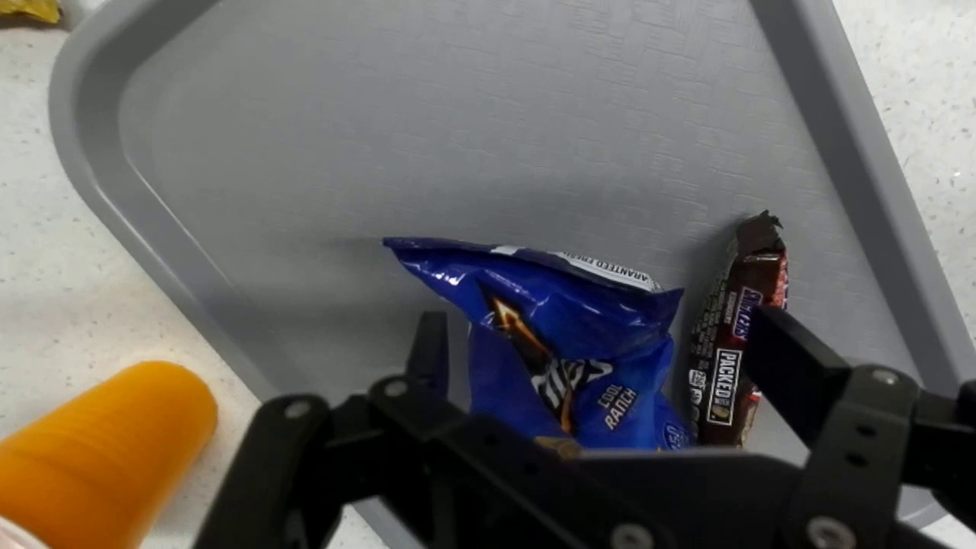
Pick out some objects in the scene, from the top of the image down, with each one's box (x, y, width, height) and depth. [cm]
- gray plastic tray: [50, 0, 926, 403], 25.4 cm
- brown candy bar: [689, 211, 99, 236], 25.8 cm
- blue chip bag: [384, 238, 308, 212], 19.6 cm
- orange cup: [0, 361, 217, 188], 22.1 cm

